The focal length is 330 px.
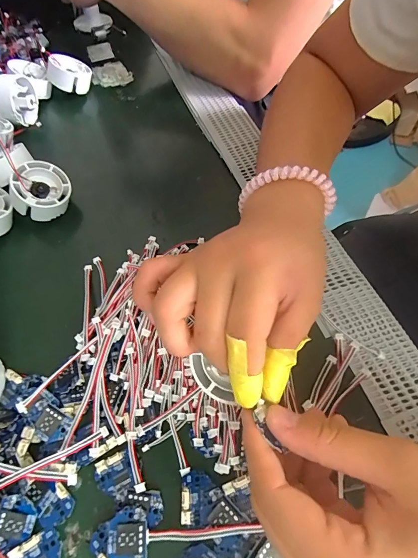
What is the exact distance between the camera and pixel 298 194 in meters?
0.22

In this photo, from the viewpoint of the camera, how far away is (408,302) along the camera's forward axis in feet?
1.16

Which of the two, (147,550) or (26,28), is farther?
(26,28)

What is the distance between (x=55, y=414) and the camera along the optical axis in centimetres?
21.3

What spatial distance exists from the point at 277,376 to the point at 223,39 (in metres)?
0.40

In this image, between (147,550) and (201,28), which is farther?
(201,28)

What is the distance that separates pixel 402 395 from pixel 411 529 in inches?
5.16

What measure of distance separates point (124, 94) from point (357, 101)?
0.941 feet

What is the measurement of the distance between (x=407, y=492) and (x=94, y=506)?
6.77 inches

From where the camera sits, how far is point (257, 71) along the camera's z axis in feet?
1.35

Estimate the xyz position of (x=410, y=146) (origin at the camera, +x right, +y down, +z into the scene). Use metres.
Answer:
(0.754, -0.513, 1.375)

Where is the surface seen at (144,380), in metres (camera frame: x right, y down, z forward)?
(-0.049, 0.071, 0.231)

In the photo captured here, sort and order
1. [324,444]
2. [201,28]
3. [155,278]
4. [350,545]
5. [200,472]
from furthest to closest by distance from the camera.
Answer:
[201,28] > [200,472] > [155,278] > [324,444] > [350,545]

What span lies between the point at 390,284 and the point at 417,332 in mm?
51

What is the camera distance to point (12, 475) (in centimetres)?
18.7

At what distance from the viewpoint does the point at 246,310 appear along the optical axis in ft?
0.50

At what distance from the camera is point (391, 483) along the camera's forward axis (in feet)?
0.46

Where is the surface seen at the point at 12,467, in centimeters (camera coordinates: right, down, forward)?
(-12.2, 11.6, 19.1)

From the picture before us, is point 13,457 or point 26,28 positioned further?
point 26,28

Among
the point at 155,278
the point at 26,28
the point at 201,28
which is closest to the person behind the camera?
the point at 155,278

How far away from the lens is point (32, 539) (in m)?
0.19

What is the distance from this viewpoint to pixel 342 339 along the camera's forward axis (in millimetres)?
260

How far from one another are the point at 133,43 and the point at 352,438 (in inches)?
24.00
